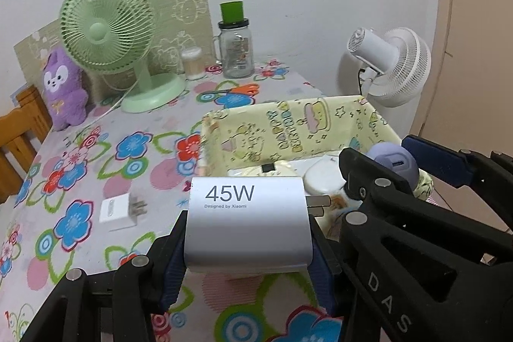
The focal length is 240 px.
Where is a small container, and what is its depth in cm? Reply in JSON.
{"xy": [193, 65], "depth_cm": 55.9}
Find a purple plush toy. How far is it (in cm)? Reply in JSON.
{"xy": [62, 88], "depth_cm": 44.1}
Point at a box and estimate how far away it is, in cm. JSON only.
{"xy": [281, 130], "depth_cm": 27.4}
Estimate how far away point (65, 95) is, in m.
0.45
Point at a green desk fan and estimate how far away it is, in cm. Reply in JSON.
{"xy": [110, 31], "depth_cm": 32.4}
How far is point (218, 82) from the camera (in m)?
0.55
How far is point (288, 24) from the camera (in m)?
0.63
